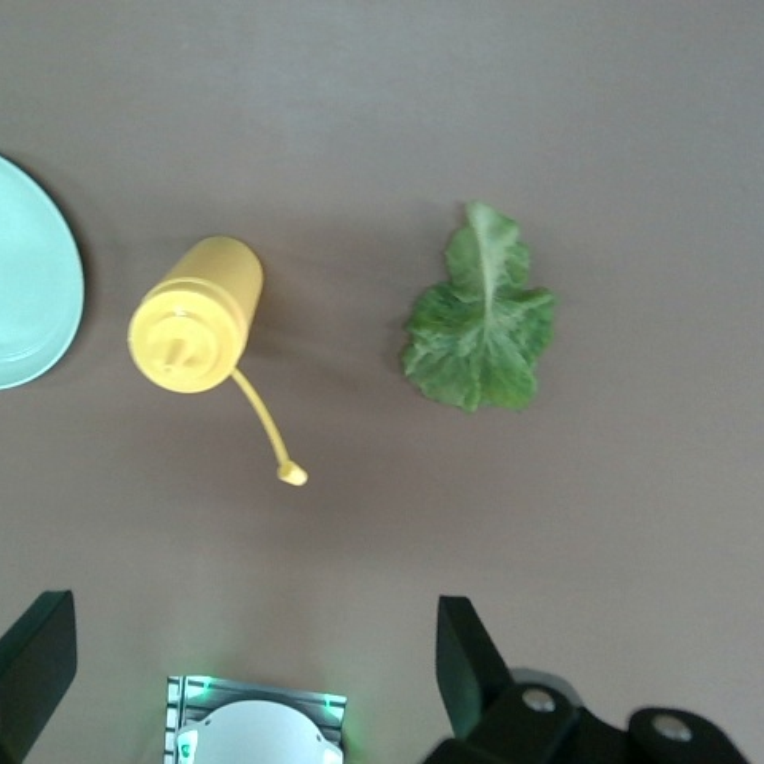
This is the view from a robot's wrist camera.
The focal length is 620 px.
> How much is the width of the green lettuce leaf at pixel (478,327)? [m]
0.104 metres
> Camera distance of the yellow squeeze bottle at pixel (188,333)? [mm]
333 millimetres
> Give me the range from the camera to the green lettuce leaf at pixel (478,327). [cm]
48.0 centimetres
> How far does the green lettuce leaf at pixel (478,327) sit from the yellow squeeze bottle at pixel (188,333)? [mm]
248 millimetres
